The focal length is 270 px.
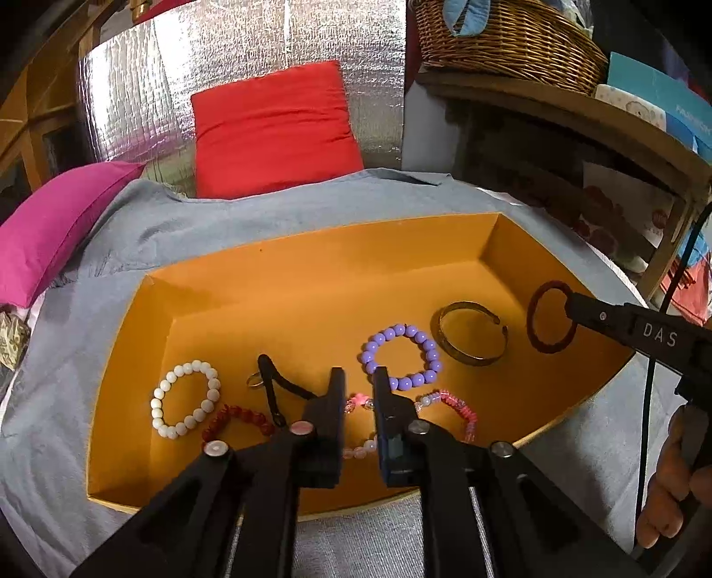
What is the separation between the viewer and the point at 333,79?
53.9 cm

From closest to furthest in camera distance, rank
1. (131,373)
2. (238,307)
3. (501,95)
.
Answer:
(131,373), (238,307), (501,95)

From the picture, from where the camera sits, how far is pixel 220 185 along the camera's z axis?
0.500 m

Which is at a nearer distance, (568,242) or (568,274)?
(568,274)

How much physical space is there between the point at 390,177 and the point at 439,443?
0.528 meters

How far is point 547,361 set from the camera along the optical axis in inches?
7.27

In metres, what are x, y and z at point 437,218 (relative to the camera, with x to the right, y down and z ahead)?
(0.076, -0.081, 0.239)

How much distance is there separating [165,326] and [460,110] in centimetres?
99.3

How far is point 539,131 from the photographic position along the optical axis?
572 millimetres

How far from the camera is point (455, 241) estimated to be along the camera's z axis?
0.263m

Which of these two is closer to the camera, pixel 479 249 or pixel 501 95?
pixel 479 249

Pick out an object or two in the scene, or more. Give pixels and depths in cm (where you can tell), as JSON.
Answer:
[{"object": "dark red bead bracelet", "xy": [235, 413]}, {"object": "white bead bracelet", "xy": [158, 400]}, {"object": "orange box", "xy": [311, 248], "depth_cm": 22.9}, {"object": "silver foil panel", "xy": [244, 53]}, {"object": "red cushion", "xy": [271, 129], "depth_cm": 51.8}, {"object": "black band", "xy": [271, 374]}]

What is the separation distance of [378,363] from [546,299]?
17.0 cm

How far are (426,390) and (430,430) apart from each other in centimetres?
10.3

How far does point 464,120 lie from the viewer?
729 mm

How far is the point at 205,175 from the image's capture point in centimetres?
49.9

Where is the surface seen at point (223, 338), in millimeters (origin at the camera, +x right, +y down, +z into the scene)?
(-117, 30, 220)

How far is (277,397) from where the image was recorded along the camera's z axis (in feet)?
0.573
